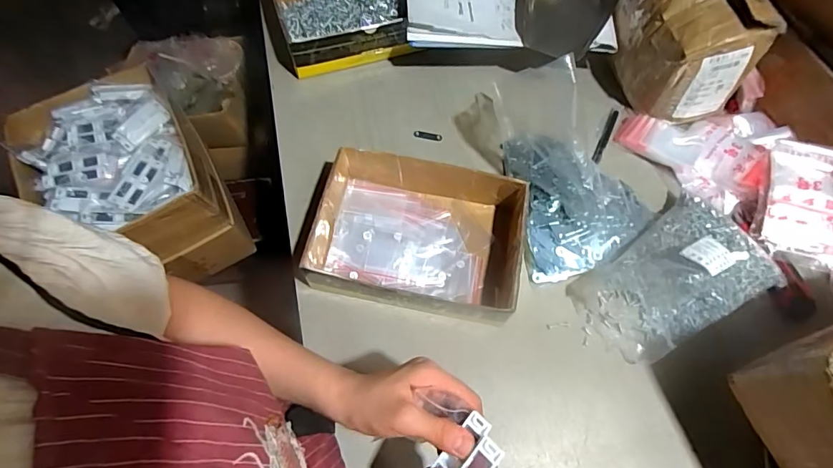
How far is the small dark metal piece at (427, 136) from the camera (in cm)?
68.0
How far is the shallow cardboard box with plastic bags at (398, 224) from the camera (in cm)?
56.9
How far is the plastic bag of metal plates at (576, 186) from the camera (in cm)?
63.0
